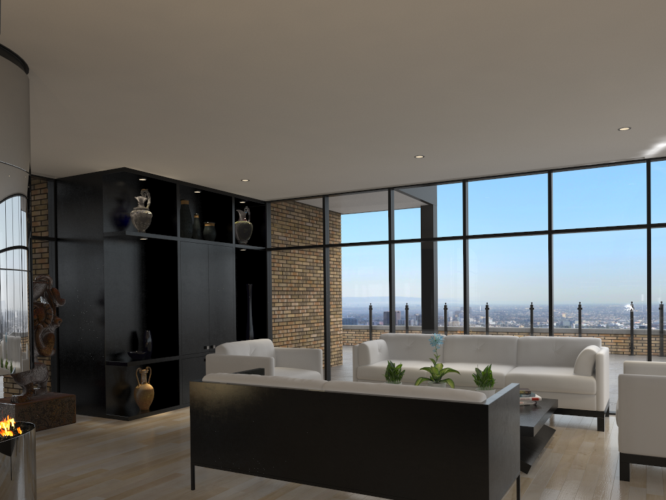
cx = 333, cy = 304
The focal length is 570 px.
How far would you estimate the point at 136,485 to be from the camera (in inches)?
159

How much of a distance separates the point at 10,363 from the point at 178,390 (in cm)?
371

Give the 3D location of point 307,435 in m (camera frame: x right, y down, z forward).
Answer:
(-0.16, 0.79, 3.47)

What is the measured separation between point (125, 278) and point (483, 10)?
5.01 metres

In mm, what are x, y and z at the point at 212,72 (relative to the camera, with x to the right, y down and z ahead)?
(-763, -1468, 3629)

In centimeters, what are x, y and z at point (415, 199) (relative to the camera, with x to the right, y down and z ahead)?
(106, -135, 736)

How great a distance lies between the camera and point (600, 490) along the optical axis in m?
3.83

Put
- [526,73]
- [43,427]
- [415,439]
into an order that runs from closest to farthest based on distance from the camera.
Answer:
[415,439] → [526,73] → [43,427]

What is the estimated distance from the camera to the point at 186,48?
3.28 m

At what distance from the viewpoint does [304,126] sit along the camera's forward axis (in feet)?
15.7

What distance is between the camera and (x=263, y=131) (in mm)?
4909

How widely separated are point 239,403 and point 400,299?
162 inches

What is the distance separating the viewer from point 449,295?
23.5 feet

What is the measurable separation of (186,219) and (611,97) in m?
4.88

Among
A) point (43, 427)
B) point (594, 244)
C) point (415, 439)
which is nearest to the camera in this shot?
point (415, 439)

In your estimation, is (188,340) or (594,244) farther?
(188,340)

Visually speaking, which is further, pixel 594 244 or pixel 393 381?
pixel 594 244

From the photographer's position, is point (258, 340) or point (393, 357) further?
point (393, 357)

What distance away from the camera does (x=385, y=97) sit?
13.5 feet

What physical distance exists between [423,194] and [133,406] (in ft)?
14.4

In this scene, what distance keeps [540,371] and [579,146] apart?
2.25 m

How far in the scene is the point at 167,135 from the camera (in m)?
4.99

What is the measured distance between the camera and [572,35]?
317 cm
